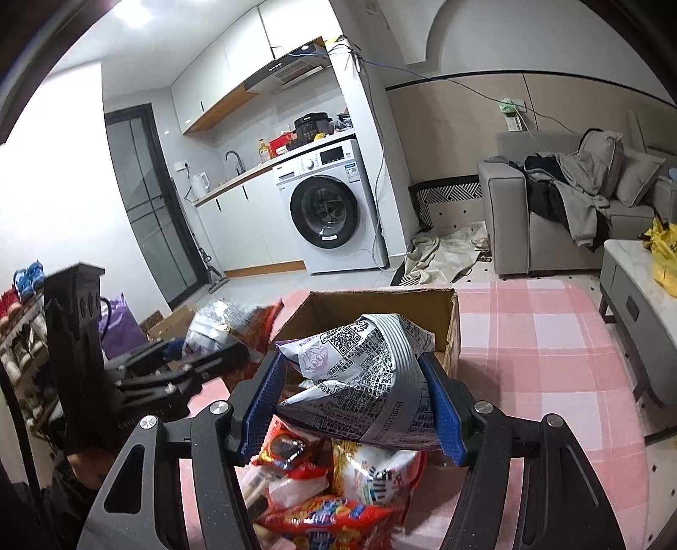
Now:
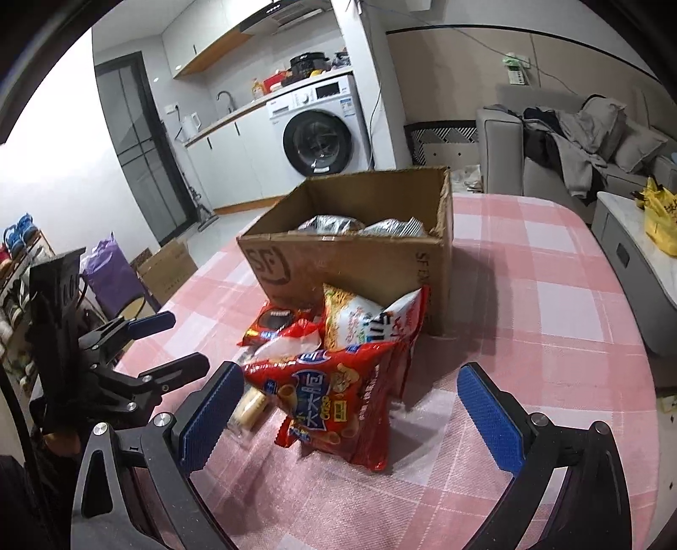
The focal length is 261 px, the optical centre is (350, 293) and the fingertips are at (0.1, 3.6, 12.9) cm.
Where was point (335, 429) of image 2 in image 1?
out of view
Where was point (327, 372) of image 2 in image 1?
[334, 531]
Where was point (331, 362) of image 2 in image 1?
[337, 525]
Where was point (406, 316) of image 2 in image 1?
[406, 471]
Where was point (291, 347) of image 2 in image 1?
[301, 488]
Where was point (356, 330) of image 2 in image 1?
[361, 482]
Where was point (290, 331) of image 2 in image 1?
[299, 474]
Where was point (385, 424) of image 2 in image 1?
[386, 547]
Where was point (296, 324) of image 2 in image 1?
[306, 467]
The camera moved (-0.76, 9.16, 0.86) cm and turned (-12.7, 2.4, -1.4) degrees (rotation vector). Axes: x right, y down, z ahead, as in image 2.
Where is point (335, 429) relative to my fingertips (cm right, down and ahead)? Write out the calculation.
Same point in image 1: out of view, so can't triangulate
Estimated depth ~ 15.6 cm
Right of the camera ~ -1.0 cm
Down from the camera ~ 9.0 cm
From the fingertips = (right, down, depth) - fingertips = (-1.0, 9.0, 15.6) - (0.1, 3.6, 12.9) = (-1.1, 5.4, 2.7) cm
Would closing now pinch that exact spot? no
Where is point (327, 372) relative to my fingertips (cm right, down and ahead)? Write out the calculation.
Same point in image 1: (334, 531)
Lens distortion: too large to triangulate
Estimated depth ~ 15.4 cm
Right of the camera = (x - centre x) * depth / focal length = (327 - 350) * 15.4 / 261 = -1.4 cm
Down from the camera = (y - centre y) * depth / focal length = (372 - 293) * 15.4 / 261 = 4.7 cm
From the fingertips = (right, down, depth) - fingertips = (-1.4, 4.7, 15.4) - (0.1, 3.6, 12.9) = (-1.5, 1.1, 2.5) cm
Would closing now pinch that exact spot? no
